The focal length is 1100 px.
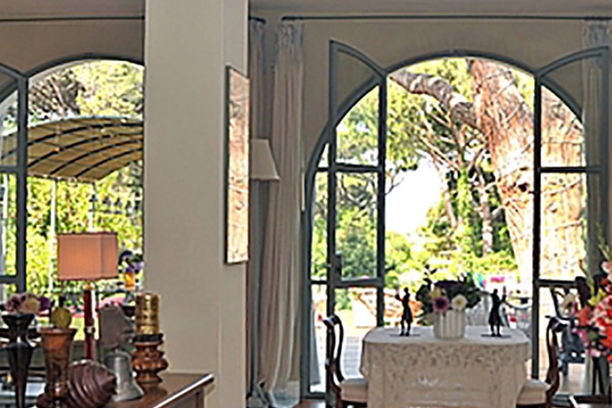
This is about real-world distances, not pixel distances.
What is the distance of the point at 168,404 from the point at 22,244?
19.7 feet

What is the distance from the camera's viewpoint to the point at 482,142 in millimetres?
12210

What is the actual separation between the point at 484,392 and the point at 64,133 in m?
7.65

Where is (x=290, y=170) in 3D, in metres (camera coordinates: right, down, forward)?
(-0.11, -0.26, 8.75)

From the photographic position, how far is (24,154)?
9.45m

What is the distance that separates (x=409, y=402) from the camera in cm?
617

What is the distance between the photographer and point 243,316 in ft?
15.8

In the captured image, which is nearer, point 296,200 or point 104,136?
point 296,200

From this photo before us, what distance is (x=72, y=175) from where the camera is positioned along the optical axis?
1262 cm

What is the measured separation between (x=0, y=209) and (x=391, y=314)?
402 cm

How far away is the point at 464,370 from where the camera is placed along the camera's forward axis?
6.12m

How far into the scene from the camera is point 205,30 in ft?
15.3

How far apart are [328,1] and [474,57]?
4.00 ft

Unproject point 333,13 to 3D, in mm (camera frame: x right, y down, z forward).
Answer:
(229, -1509, 8875)

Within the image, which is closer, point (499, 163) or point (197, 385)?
point (197, 385)

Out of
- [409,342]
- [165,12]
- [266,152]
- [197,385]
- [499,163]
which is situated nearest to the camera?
[197,385]

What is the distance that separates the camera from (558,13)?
28.1 feet

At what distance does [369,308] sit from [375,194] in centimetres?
106

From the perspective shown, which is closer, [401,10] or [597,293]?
[597,293]

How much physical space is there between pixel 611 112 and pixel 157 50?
4849 millimetres

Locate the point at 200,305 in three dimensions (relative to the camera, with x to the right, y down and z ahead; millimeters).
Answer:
(-430, 423, 4597)

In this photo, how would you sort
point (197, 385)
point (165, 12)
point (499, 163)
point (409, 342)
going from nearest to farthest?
1. point (197, 385)
2. point (165, 12)
3. point (409, 342)
4. point (499, 163)

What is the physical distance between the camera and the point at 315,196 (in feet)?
29.6
